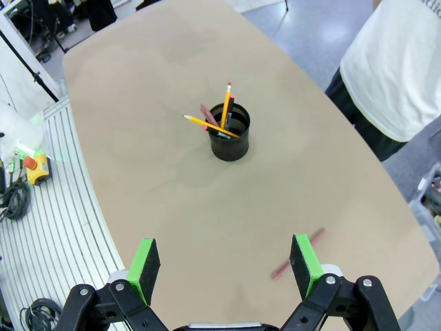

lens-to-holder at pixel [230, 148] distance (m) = 0.477
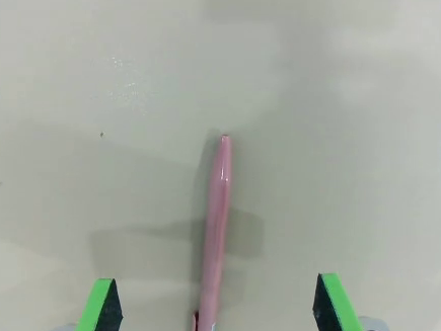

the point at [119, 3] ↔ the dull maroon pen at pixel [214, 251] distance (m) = 0.117
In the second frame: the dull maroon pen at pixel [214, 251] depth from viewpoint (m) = 0.169
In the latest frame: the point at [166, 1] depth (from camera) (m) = 0.135
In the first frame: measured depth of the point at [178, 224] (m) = 0.490
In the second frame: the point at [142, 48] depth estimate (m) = 0.140
